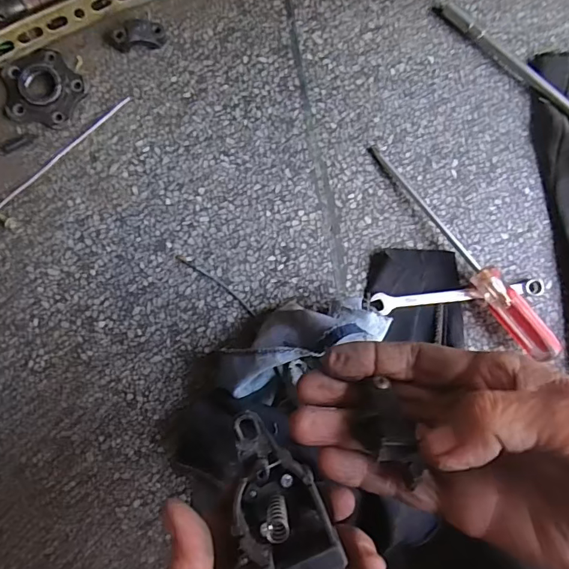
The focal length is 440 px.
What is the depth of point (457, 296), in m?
0.385
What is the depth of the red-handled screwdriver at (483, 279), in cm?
37.6
